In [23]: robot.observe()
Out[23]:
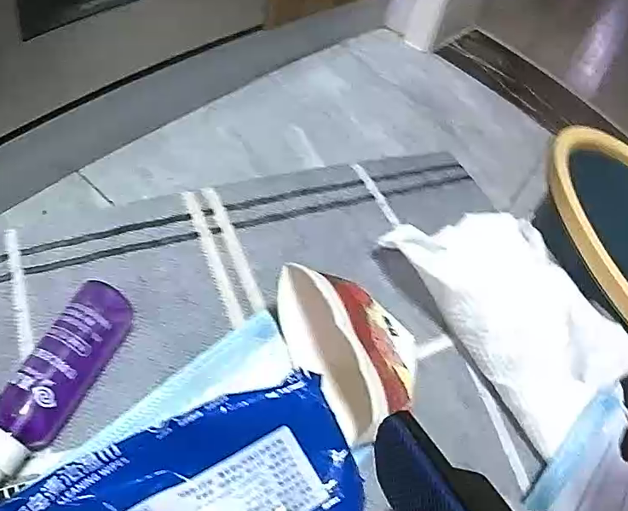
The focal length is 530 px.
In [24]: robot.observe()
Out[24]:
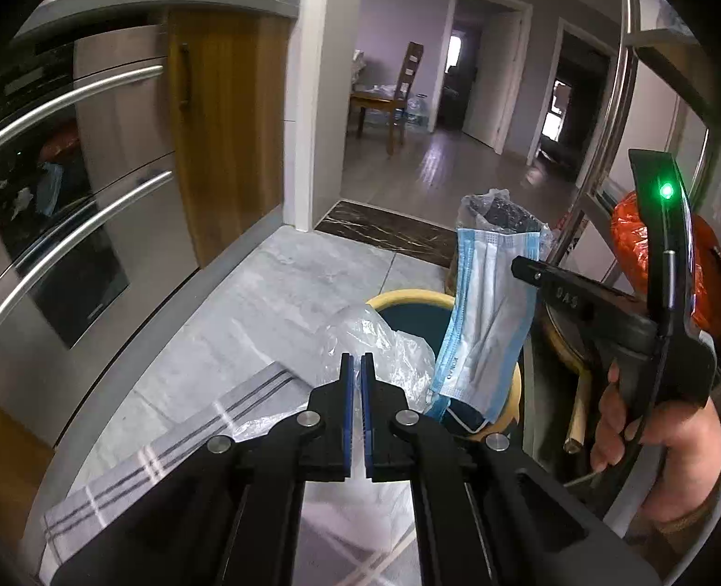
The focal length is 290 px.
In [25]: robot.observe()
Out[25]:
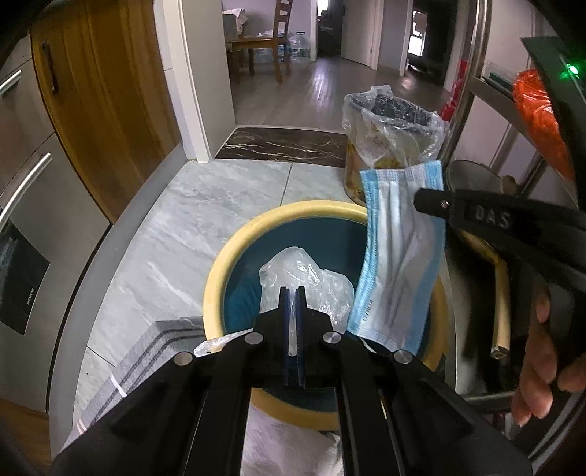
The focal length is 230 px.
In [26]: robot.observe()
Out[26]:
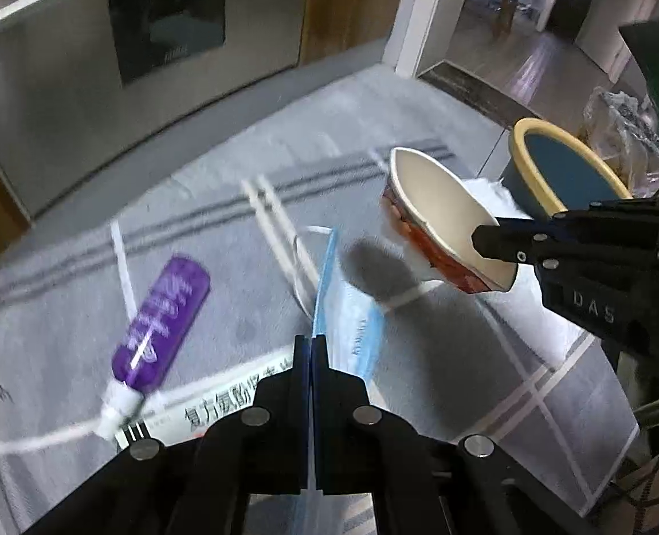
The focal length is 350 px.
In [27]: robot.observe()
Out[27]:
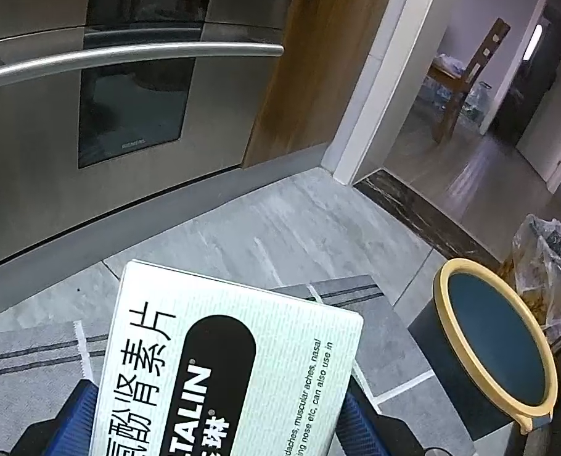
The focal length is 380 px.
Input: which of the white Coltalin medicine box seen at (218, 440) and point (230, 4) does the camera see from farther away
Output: point (230, 4)
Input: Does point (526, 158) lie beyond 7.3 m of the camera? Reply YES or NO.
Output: NO
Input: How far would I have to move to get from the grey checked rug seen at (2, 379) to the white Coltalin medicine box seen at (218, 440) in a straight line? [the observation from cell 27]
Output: 0.247 m
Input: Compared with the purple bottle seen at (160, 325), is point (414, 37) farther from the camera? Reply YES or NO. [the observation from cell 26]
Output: YES
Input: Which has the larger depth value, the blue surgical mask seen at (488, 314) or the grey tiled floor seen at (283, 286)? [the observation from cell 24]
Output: the grey tiled floor
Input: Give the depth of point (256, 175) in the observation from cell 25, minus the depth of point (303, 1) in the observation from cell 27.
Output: 0.116 m
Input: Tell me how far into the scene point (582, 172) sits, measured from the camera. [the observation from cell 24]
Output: 2.667 m
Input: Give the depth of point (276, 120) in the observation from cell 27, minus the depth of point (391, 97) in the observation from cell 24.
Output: -0.920 m
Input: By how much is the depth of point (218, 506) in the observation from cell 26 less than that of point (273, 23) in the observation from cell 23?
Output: 0.719 m
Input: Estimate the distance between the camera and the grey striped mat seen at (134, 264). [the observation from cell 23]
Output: 0.294 m
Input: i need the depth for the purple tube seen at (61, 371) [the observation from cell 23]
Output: 0.217 m
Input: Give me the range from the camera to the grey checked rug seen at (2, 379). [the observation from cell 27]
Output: 0.223 m
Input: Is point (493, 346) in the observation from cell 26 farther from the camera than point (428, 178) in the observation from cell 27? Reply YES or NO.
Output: NO
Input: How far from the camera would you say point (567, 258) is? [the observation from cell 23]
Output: 0.375 m
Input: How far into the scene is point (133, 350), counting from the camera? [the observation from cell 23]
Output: 0.263 m
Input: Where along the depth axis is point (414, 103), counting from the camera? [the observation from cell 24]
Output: 2.527 m
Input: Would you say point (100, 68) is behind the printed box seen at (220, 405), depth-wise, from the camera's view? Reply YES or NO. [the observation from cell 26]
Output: YES
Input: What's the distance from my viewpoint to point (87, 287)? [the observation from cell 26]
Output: 0.217 m
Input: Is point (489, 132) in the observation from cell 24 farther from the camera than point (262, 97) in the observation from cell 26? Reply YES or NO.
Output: YES
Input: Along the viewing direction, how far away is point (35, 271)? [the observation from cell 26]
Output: 0.211 m
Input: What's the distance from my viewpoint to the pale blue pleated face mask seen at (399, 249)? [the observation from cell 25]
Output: 0.175 m
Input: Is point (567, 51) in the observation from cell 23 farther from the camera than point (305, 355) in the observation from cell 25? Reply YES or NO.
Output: YES
